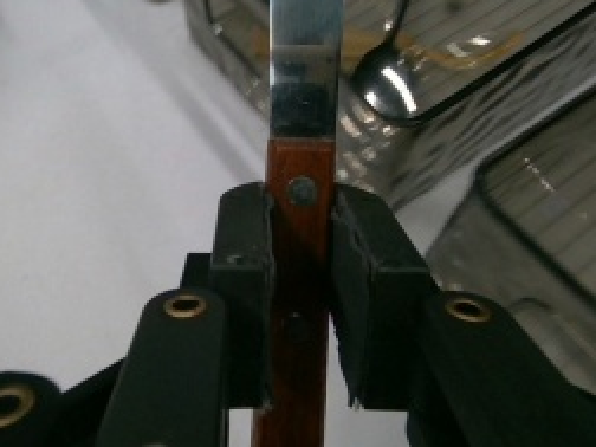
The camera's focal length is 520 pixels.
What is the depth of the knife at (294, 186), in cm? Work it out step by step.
Actual size ~ 1.1 cm
Edge pixels: (266, 185), (332, 188)
Size in the image = sqrt((332 - 266)**2 + (188 - 185)**2) = 66 px
Distance = focal length * actual size / size in the image = 520 * 1.1 / 66 = 8.7 cm
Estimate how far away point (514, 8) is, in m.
0.28
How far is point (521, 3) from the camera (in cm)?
27.7
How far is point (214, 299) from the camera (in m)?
0.07
